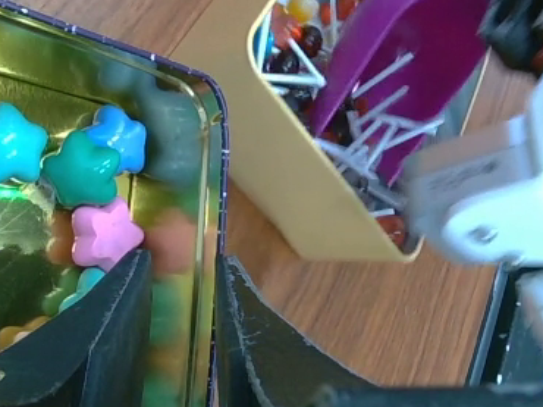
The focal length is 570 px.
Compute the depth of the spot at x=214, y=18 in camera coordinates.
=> 0.21 metres or so.
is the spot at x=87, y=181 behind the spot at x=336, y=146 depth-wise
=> No.
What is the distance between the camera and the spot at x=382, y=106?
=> I'd estimate 0.25 metres.
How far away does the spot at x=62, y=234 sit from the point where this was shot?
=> It's roughly 0.17 metres from the lens.
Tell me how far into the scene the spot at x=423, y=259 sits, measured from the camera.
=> The camera is 0.33 metres from the spot at x=423, y=259.
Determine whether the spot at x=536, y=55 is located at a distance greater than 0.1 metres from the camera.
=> Yes.
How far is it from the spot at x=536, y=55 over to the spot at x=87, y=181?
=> They're about 0.14 metres apart.
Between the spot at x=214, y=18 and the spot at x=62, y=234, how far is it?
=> About 0.10 metres.
